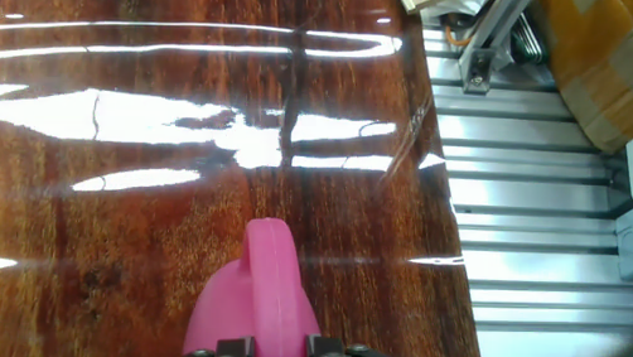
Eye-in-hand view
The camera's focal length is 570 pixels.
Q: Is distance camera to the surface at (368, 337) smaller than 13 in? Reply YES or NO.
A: NO.
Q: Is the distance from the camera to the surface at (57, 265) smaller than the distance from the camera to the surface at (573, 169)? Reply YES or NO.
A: YES.
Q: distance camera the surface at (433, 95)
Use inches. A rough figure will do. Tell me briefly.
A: The depth is 26 in.
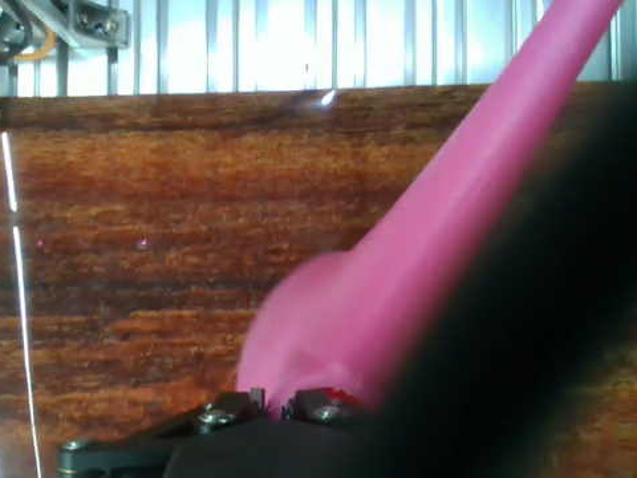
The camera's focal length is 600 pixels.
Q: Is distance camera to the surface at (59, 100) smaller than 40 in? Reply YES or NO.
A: YES.
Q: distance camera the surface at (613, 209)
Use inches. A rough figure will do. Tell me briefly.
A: The depth is 19 in.
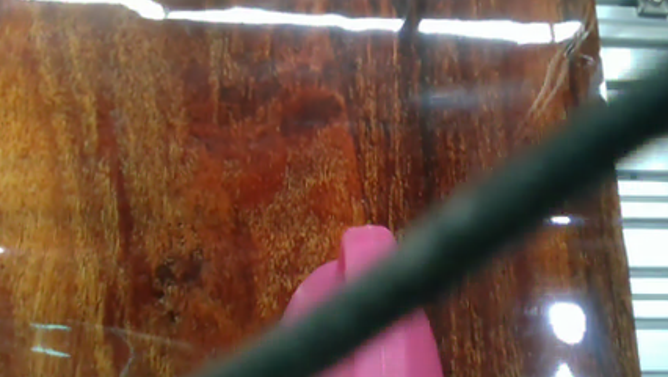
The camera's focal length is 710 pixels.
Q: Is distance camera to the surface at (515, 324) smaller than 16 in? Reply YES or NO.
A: NO.
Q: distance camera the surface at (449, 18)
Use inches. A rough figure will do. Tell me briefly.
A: The depth is 23 in.
